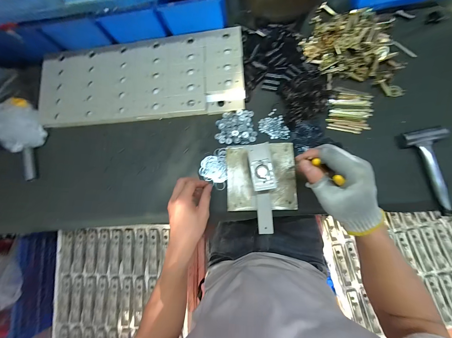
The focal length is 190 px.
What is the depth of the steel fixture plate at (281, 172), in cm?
43.1
